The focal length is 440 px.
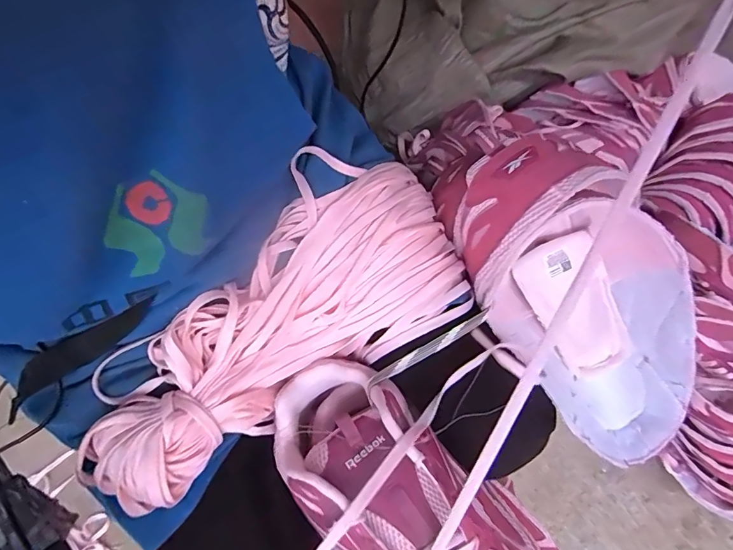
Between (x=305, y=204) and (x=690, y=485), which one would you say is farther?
(x=690, y=485)

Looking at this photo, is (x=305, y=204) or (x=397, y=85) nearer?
(x=305, y=204)

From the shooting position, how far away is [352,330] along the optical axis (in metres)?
0.35

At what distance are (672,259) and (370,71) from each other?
52.0 cm

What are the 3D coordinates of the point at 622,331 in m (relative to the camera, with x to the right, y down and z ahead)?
(0.233, 0.052, 0.399)

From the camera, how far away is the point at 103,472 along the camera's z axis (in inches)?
12.06

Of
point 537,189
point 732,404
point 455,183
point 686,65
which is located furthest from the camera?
point 686,65

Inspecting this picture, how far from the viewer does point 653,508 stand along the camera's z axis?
2.392 ft

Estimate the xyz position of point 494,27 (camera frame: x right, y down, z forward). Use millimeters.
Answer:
(196, -381, 671)

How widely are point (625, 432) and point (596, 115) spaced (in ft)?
1.62

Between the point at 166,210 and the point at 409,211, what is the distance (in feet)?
0.61

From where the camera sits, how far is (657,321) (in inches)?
14.63

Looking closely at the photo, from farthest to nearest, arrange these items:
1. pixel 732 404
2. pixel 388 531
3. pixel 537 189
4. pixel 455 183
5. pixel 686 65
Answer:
pixel 686 65 > pixel 732 404 > pixel 455 183 > pixel 537 189 > pixel 388 531

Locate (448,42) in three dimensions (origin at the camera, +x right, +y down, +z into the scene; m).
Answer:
(0.122, -0.345, 0.648)

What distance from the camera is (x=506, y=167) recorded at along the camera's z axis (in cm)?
34.4

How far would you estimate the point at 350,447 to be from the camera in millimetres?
314

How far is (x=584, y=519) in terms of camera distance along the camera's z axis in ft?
2.36

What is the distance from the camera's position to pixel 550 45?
27.45 inches

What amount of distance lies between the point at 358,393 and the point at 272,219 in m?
0.16

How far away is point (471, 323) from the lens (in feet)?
1.15

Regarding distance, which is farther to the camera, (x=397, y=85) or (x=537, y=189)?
(x=397, y=85)

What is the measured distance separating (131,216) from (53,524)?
215 millimetres

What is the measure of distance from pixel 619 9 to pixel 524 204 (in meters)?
0.54
